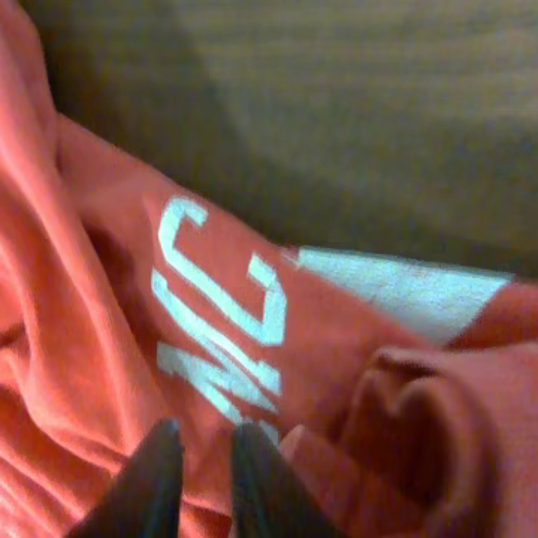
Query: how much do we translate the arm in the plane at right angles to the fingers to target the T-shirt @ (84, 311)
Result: In its own frame, the gripper should go toward the T-shirt by 32 millimeters left and 7 millimeters up.
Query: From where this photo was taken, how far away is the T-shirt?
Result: Along the camera's viewing axis, the T-shirt is 128 millimeters out.
